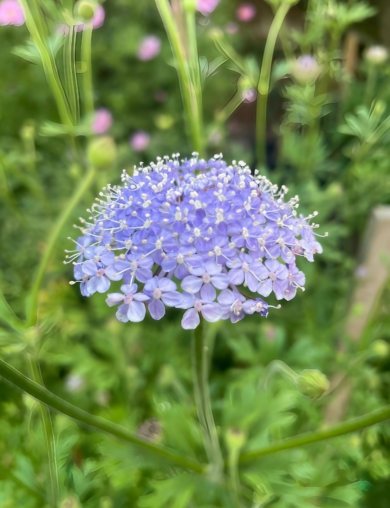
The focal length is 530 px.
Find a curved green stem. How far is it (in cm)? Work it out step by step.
Position in the image: (52, 245)
Opposite edges: (27, 325), (91, 167)
Apparent span = √((91 - 27)² + (325 - 167)²) = 170 px
Physical span ≈ 4.4 cm
Distance = focal length · physical span / apparent span = 530 · 4.4 / 170 = 13.7 cm
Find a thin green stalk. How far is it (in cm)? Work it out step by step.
Position in the image: (266, 81)
Opposite edges: (257, 163), (283, 1)
Apparent span = √((283 - 257)² + (163 - 1)²) = 164 px
Physical span ≈ 5.0 cm
Distance = focal length · physical span / apparent span = 530 · 5.0 / 164 = 16.2 cm
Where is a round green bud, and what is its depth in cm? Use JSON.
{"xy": [102, 151], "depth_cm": 14.7}
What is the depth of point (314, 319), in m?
0.191
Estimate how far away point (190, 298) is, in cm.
9.6
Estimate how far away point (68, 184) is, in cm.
20.9
